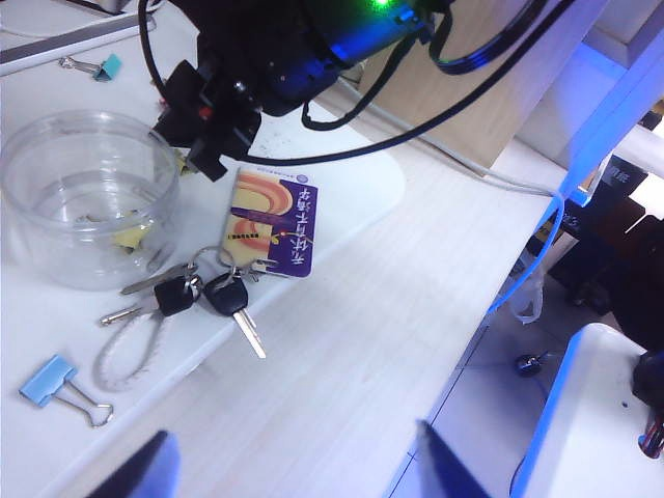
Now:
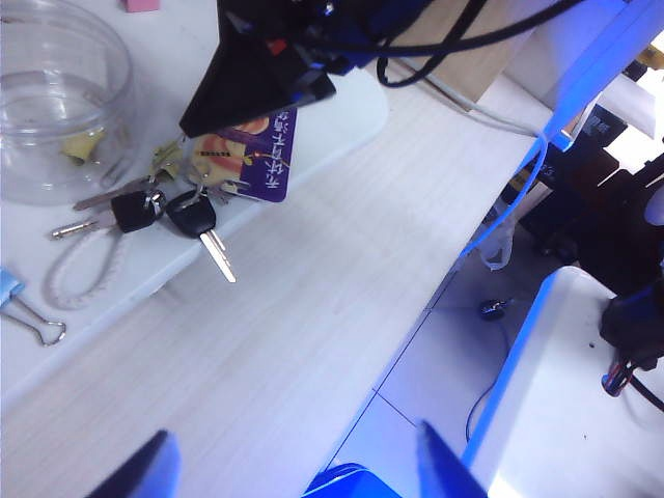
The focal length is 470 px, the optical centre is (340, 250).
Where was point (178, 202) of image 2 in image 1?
[214, 284]
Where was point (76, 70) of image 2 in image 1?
[123, 169]
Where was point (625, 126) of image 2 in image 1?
[645, 174]
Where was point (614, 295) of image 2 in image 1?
[644, 350]
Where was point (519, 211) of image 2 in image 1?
[547, 261]
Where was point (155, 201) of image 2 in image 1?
[193, 285]
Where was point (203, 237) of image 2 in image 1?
[236, 315]
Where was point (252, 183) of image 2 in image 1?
[279, 260]
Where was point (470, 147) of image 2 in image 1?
[487, 211]
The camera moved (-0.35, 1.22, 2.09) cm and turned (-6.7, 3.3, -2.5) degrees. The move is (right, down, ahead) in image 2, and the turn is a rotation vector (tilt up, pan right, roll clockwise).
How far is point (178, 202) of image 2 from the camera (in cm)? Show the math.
Match in image 1: (214, 284)
Lens distortion: small
Without the rotation = (214, 284) rotated by (6.7, -3.3, 2.5) degrees = (184, 223)
Disparity in y = 223 - 202 = 21 px
Pixels from centre = 223 - 250 = -27 px
Depth = (focal length · move down - pixels from centre · move ahead) / disparity = (470 · 1.22 - (-27) · 2.09) / 21 = (573.4 - (-56.43)) / 21 = 629.83 / 21 = 30.0 cm
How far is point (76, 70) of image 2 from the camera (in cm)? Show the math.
Match in image 1: (123, 169)
Lens distortion: small
Without the rotation = (123, 169) rotated by (6.7, -3.3, 2.5) degrees = (87, 97)
Disparity in y = 97 - 70 = 27 px
Pixels from centre = 97 - 250 = -153 px
Depth = (focal length · move down - pixels from centre · move ahead) / disparity = (470 · 1.22 - (-153) · 2.09) / 27 = (573.4 - (-319.77)) / 27 = 893.17 / 27 = 33.1 cm
